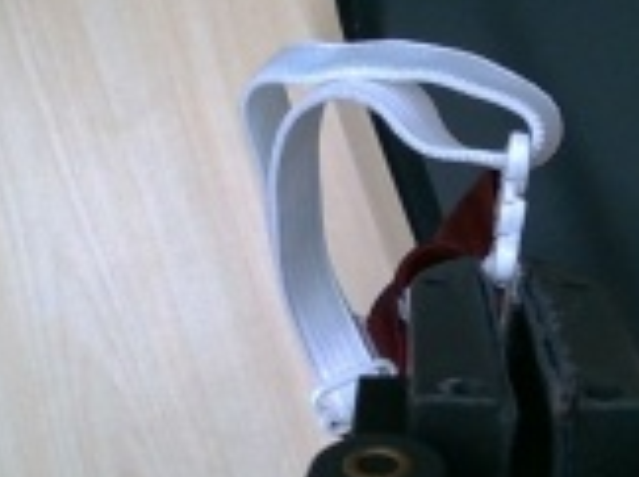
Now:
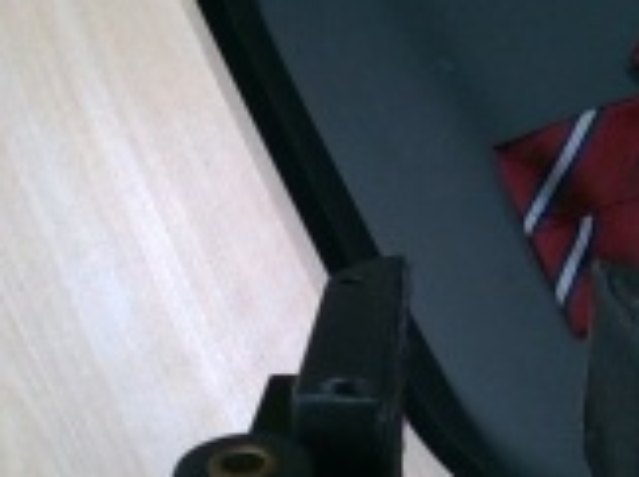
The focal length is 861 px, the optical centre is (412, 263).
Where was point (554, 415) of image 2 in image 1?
hidden
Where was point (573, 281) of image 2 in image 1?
out of view
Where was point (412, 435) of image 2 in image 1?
hidden
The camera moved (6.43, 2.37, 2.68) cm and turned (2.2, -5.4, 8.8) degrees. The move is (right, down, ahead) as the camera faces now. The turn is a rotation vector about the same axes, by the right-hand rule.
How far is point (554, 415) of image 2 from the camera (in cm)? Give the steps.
In image 1: hidden, so can't triangulate
Depth ≈ 25.4 cm
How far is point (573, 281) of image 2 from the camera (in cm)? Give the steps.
In image 1: out of view, so can't triangulate
Depth ≈ 25.4 cm
